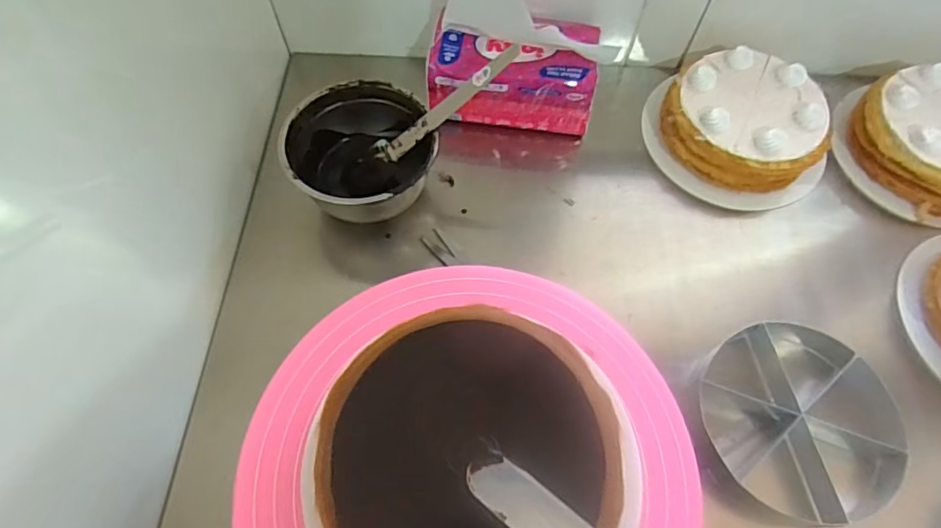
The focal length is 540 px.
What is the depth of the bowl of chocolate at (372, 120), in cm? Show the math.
Edges: (276, 148), (439, 148)
Physical span ≈ 17.5 cm
Span in pixels = 439 - 276 = 163 px
Depth = focal length × physical span / span in pixels = 540 × 17.5 / 163 = 58.0 cm
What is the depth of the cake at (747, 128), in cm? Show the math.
Edges: (641, 128), (830, 128)
Physical span ≈ 22.1 cm
Span in pixels = 830 - 641 = 189 px
Depth = focal length × physical span / span in pixels = 540 × 22.1 / 189 = 63.1 cm
